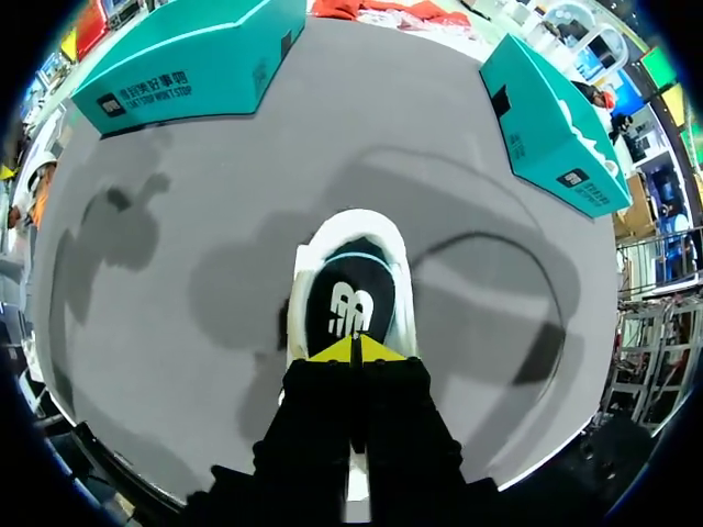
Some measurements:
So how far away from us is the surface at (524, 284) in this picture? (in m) Roughly 0.272 m.
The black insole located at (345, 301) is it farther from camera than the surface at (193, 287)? No.
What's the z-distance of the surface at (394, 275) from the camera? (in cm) 14.4 cm, roughly.
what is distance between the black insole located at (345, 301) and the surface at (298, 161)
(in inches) Estimated: 6.9 in.
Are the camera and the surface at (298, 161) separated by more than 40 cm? No.
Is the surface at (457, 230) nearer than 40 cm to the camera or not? Yes.
